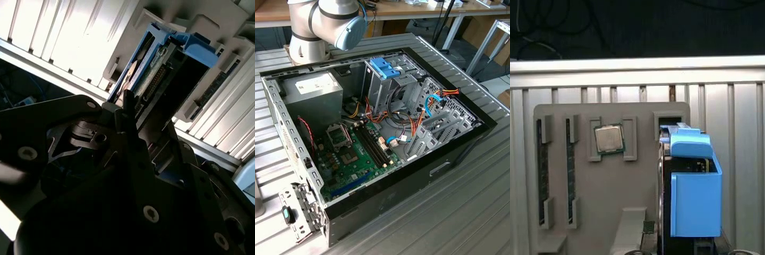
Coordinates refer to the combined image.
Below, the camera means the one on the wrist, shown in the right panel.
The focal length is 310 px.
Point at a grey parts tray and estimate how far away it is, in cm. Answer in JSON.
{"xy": [612, 189], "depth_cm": 41.2}
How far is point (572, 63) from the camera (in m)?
0.41
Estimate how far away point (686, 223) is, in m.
0.11
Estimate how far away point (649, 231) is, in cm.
13.8
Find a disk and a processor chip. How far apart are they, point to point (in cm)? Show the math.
Disk: pixel (695, 194), depth ≈ 11.3 cm
Processor chip: pixel (609, 136), depth ≈ 39.9 cm
Gap in the image plane ≈ 8.4 cm
Depth gap = 39.9 - 11.3 = 28.6 cm
Total distance = √(gap in the image plane² + depth gap²) = √(8.4² + 28.6²) = 29.8 cm
